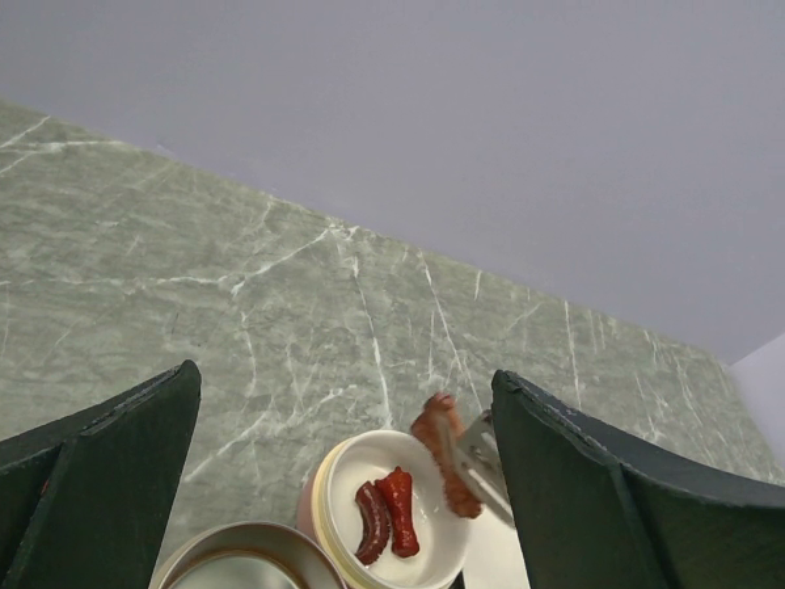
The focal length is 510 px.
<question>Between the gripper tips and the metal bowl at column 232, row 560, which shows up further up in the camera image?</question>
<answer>In the camera image, the gripper tips appear further up.</answer>
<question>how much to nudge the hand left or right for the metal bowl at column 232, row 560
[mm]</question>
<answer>Just about 74 millimeters left.</answer>
